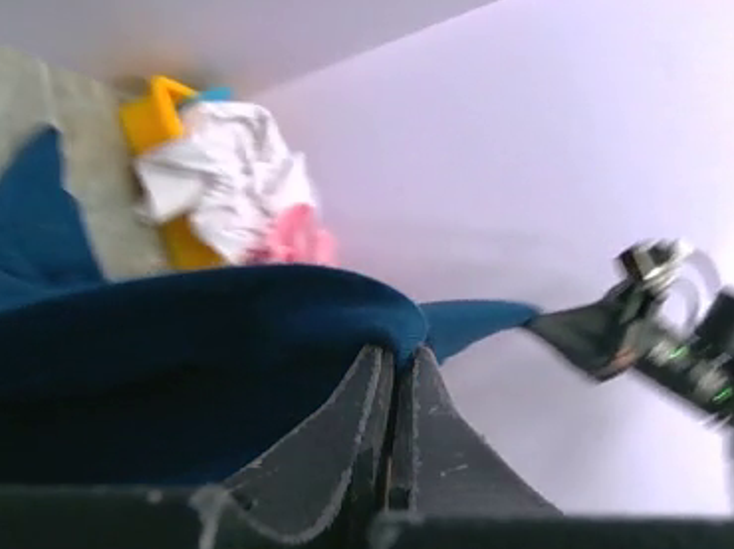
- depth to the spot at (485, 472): 84 mm
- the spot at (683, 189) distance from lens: 962 mm
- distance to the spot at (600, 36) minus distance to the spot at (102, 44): 240 mm
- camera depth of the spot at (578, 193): 991 mm
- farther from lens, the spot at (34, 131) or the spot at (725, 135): the spot at (725, 135)
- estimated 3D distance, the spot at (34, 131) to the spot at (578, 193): 638 mm
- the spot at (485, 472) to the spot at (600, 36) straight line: 994 mm
